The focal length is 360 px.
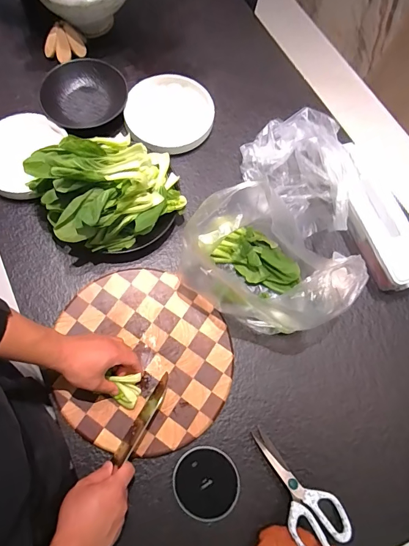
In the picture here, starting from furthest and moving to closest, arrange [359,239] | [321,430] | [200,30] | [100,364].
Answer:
[200,30], [359,239], [321,430], [100,364]

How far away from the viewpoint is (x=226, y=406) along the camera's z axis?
63.2 centimetres

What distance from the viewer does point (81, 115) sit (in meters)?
0.811

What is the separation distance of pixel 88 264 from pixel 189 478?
42.4 centimetres

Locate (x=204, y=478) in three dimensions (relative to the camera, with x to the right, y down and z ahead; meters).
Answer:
(-0.006, 0.335, 0.580)

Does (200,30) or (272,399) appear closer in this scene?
(272,399)

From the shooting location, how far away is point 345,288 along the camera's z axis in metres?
0.576

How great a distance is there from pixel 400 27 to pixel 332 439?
1.933 meters

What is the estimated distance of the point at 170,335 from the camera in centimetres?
63.6

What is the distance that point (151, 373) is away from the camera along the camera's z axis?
2.003 feet

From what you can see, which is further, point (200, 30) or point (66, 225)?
point (200, 30)

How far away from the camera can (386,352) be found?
0.712 metres

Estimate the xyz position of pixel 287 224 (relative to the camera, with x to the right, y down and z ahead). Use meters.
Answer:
(0.134, -0.083, 0.658)

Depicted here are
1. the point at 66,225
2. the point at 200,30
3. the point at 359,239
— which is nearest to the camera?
the point at 66,225

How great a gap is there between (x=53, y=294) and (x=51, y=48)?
0.610m

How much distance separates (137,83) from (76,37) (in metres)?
0.195

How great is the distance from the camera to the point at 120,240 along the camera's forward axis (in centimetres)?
66.0

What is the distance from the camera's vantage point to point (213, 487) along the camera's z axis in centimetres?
57.7

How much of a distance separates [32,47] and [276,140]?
2.133ft

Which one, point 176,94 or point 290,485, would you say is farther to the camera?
point 176,94

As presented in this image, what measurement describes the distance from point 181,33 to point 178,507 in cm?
105.8

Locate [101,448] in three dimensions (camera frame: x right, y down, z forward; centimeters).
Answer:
(-17.2, 28.7, 55.3)

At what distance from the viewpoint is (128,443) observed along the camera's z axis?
54.3 centimetres
